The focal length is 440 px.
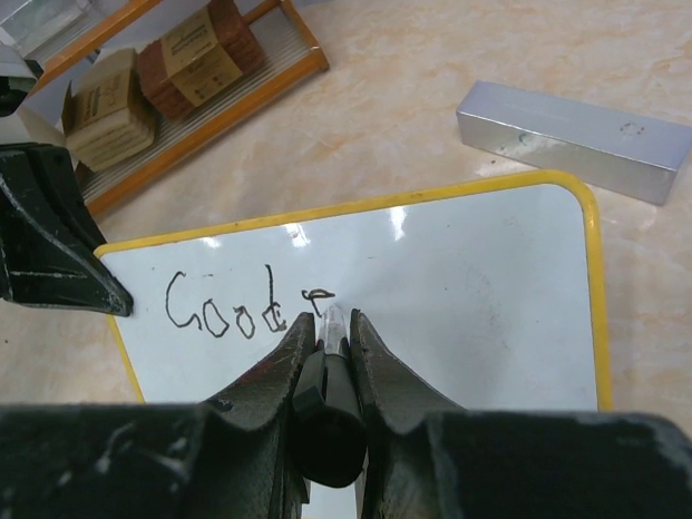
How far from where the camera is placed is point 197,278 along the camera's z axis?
0.263 m

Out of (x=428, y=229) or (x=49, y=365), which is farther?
(x=49, y=365)

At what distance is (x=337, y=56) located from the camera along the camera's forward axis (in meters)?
0.536

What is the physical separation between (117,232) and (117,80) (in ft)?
0.648

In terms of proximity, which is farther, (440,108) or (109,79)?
(109,79)

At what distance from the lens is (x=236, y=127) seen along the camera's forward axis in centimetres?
54.9

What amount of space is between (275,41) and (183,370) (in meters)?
0.455

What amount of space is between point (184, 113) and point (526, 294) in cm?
50.3

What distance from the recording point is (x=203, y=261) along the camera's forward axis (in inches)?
10.12

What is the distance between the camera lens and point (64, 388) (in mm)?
468

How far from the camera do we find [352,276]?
0.227 m

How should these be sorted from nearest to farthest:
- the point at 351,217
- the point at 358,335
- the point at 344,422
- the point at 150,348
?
the point at 344,422 → the point at 358,335 → the point at 351,217 → the point at 150,348

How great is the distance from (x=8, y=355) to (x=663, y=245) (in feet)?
2.253

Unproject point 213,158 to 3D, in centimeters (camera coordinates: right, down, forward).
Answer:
(-16.4, -12.5, 54.0)

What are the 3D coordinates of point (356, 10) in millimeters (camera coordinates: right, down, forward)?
(13, -321, 561)

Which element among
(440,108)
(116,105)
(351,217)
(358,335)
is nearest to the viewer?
(358,335)

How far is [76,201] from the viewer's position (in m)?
0.308

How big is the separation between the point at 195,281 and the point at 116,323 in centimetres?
8.1

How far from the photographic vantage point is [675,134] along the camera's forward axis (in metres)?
0.292

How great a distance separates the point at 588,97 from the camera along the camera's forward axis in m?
0.380

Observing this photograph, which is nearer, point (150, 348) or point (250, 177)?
point (150, 348)

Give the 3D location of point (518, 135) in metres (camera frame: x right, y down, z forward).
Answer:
(0.138, -0.099, 0.348)

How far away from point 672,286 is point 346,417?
30.6 cm
